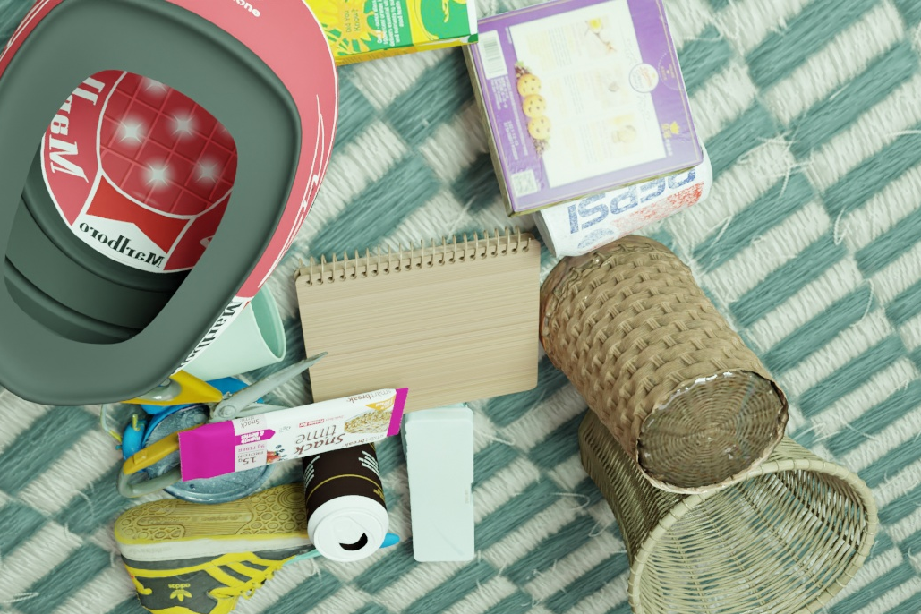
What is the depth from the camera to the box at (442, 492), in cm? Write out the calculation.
Edge pixels: (437, 407), (438, 561)
True size parallel to the image plane ≈ 15.6 cm
Size in pixels = sqrt((438 - 437)^2 + (561 - 407)^2) = 154 px
Focal length ≈ 820 px
Distance = focal length * true size / size in pixels = 820 * 15.6 / 154 = 83.1 cm
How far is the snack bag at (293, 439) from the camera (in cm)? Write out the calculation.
Edge pixels: (179, 456), (402, 413)
True size parallel to the image plane ≈ 19.5 cm
Size in pixels = sqrt((402 - 179)^2 + (456 - 413)^2) = 227 px
Distance = focal length * true size / size in pixels = 820 * 19.5 / 227 = 70.4 cm
